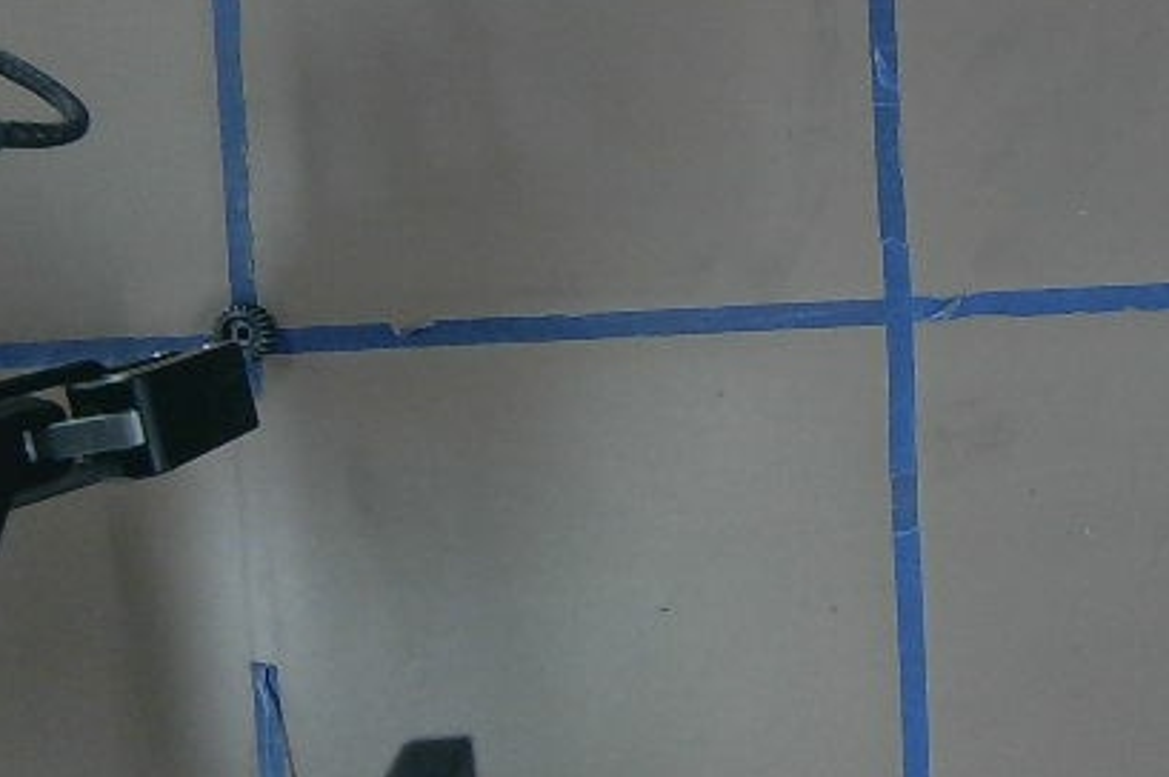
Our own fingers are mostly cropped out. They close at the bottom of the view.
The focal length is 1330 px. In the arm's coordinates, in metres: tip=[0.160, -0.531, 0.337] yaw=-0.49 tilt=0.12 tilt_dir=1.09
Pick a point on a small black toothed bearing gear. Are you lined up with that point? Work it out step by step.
Small black toothed bearing gear: pixel (244, 318)
Where the gripper would land: (812, 445)
Error right in the picture ≈ -0.212 m
Error up in the picture ≈ 0.053 m
Picture right, in the arm's axes = (cos(yaw), sin(yaw)) = (cos(-0.49), sin(-0.49)) = (0.882, -0.471)
Picture up, in the arm's axes = (-sin(yaw), cos(yaw)) = (0.471, 0.882)
Move = error right * picture right + error up * picture up = -0.212 * (0.882, -0.471) + 0.053 * (0.471, 0.882) = (-0.162, 0.147) m
Goal = tip + move = (0.160, -0.531) + (-0.162, 0.147) = (-0.002, -0.384) m
Length of the move = sqrt((-0.162)^2 + 0.147^2) = 0.219 m
Lined up (within 0.02 m)? 0.219 >= 0.02, so no
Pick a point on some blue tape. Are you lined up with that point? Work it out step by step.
Blue tape: pixel (270, 712)
Where the gripper would land: (812, 445)
Error right in the picture ≈ -0.211 m
Error up in the picture ≈ -0.100 m
Picture right, in the arm's axes = (cos(yaw), sin(yaw)) = (cos(-0.49), sin(-0.49)) = (0.882, -0.471)
Picture up, in the arm's axes = (-sin(yaw), cos(yaw)) = (0.471, 0.882)
Move = error right * picture right + error up * picture up = -0.211 * (0.882, -0.471) + (-0.100) * (0.471, 0.882) = (-0.233, 0.011) m
Goal = tip + move = (0.160, -0.531) + (-0.233, 0.011) = (-0.073, -0.520) m
Length of the move = sqrt((-0.233)^2 + 0.011^2) = 0.233 m
Lined up (within 0.02 m)? 0.233 >= 0.02, so no
